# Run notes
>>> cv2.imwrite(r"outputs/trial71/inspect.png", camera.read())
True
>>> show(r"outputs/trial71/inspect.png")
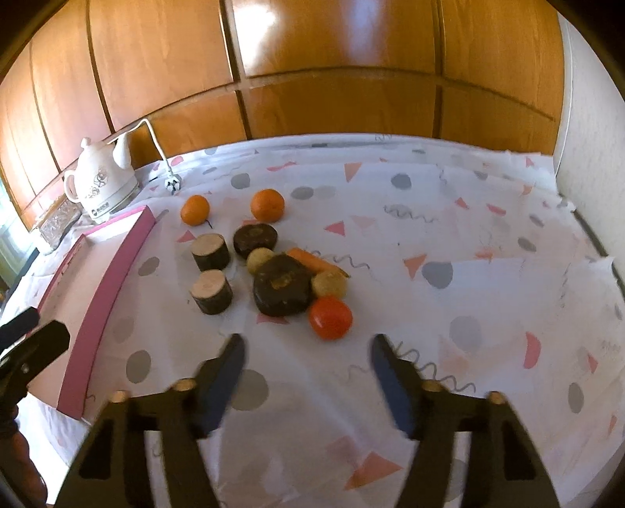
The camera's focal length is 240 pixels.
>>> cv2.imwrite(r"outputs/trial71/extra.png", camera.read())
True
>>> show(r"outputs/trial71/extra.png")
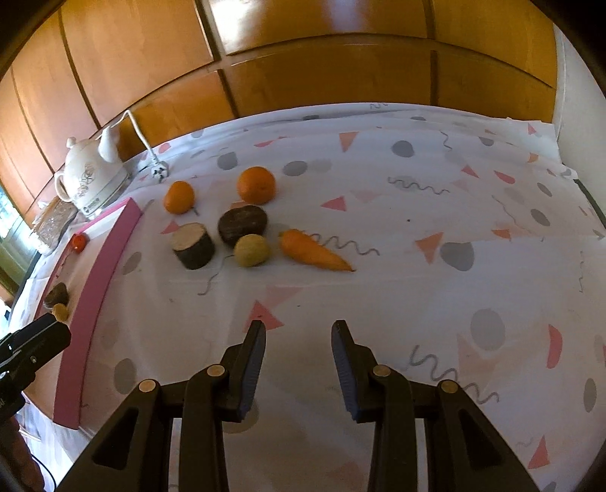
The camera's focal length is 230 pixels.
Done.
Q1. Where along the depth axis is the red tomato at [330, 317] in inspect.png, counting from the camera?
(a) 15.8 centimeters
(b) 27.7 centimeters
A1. a

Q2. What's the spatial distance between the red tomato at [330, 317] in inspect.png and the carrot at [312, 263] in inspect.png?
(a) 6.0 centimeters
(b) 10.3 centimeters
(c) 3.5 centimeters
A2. a

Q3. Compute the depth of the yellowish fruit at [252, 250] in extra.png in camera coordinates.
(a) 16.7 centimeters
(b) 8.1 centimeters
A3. a

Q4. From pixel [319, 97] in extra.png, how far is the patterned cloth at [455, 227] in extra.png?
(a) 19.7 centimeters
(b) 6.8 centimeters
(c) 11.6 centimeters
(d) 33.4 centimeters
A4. d

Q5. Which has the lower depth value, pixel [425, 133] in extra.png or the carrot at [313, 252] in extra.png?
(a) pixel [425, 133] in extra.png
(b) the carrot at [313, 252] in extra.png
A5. b

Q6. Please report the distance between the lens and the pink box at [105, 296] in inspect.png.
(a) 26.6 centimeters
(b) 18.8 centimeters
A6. b

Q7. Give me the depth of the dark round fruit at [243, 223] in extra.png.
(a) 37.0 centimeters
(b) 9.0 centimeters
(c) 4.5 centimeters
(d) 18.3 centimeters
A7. d

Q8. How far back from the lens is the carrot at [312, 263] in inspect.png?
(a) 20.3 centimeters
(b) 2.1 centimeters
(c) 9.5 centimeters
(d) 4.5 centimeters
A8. a

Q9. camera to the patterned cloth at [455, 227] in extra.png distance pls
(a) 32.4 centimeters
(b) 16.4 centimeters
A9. b

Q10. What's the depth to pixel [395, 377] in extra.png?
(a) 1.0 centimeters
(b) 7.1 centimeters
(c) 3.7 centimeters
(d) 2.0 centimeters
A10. b

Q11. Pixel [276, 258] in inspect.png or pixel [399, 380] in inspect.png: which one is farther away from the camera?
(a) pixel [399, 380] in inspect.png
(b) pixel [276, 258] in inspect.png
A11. b

